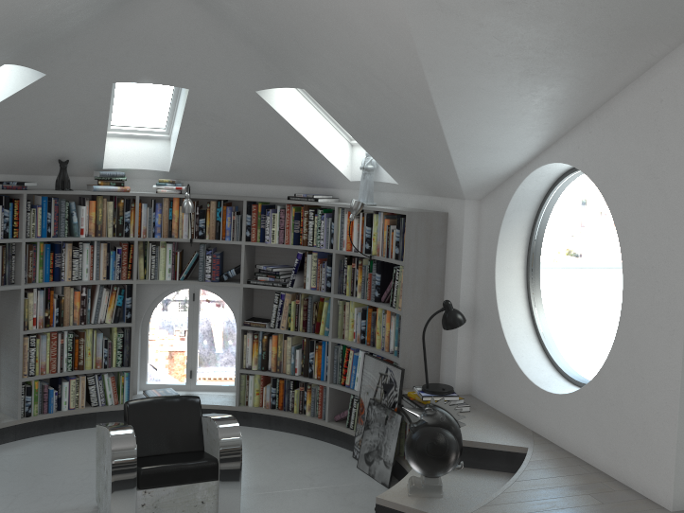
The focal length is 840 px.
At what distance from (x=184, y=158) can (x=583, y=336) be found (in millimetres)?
17148

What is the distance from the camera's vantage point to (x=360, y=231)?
6.96 m

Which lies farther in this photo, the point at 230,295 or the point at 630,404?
the point at 230,295

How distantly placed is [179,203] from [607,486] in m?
4.52

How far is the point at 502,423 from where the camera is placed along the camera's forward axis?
18.6 ft

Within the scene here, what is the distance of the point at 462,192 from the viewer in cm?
605

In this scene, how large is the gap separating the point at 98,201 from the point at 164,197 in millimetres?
655

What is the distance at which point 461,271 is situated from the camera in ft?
20.5

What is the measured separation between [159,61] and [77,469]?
10.3ft

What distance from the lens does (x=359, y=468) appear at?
669 cm

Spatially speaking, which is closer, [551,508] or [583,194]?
[551,508]

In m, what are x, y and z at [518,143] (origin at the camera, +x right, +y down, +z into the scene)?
(1.12, -0.72, 5.24)

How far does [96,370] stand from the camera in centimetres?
747

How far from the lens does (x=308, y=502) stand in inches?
237

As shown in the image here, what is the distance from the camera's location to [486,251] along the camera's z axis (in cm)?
614

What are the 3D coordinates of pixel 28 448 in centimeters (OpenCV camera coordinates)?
(-250, 153, 696)

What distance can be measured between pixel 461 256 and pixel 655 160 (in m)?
2.10

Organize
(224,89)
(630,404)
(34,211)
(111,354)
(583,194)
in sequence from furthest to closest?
1. (583,194)
2. (111,354)
3. (34,211)
4. (224,89)
5. (630,404)

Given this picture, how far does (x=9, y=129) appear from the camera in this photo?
21.4ft

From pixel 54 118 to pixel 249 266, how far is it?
2.11 m

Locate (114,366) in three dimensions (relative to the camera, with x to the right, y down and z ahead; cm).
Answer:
(-199, 97, 758)

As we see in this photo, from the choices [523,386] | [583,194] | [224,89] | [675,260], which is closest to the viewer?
[675,260]

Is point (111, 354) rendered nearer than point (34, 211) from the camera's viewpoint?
No
